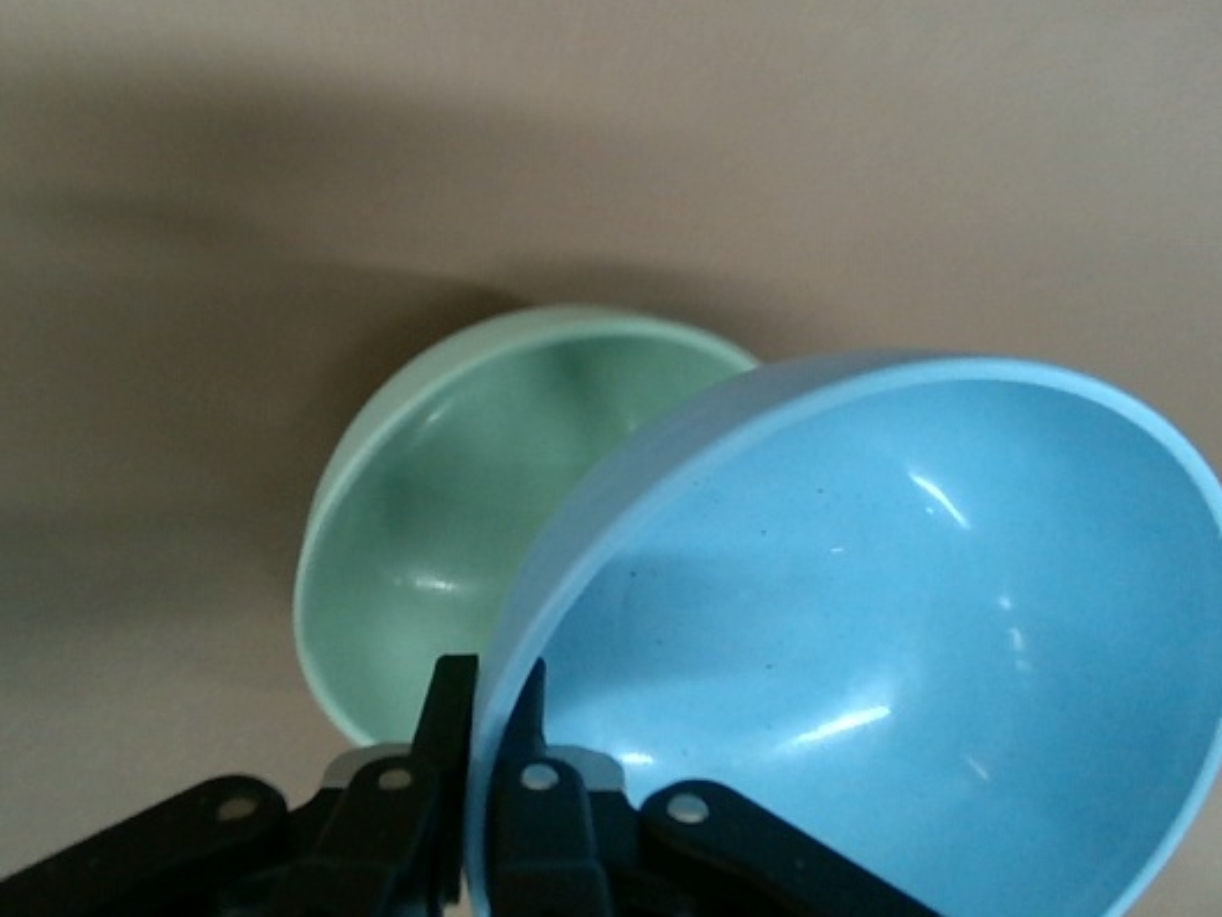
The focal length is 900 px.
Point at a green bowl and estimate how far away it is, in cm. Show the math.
Location: (440, 480)
Edge pixels: (301, 663), (627, 312)
Apparent size = √((627 - 301)² + (663 - 312)²) = 479 px
True size ≈ 10.8 cm
Distance = focal length · true size / apparent size = 900 · 10.8 / 479 = 20.3 cm
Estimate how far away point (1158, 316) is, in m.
0.31
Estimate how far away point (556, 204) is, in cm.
22.8
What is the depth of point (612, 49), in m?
0.22
